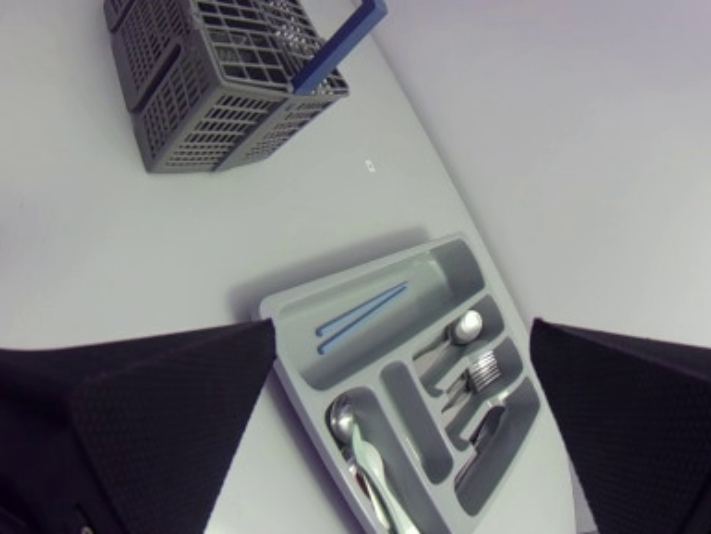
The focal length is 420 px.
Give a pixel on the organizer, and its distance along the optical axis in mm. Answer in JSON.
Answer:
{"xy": [289, 309], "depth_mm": 340}

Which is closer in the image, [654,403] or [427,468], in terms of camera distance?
[654,403]

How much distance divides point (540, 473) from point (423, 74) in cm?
76.5

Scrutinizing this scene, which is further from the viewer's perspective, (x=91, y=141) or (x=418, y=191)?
(x=418, y=191)

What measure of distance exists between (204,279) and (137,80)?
0.578 feet

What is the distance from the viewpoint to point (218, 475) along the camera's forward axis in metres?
0.081

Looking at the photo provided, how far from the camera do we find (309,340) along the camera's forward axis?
1.198ft

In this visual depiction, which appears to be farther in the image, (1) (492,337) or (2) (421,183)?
(2) (421,183)

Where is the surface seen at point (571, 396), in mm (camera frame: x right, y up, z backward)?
(46, -29, -80)

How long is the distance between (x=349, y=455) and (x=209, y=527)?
0.136 metres

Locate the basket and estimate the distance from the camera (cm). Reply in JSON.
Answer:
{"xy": [213, 50], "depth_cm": 23.5}

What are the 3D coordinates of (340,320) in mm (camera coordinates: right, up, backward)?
(-15, -51, -400)

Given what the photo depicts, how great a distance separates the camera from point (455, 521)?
0.334 m

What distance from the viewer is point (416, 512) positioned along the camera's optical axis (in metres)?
0.342

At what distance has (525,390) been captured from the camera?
0.547 metres

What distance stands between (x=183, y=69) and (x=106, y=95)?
0.324 feet

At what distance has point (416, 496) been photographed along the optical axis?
1.108 feet

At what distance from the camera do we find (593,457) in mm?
70

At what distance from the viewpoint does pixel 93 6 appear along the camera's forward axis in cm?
29.6
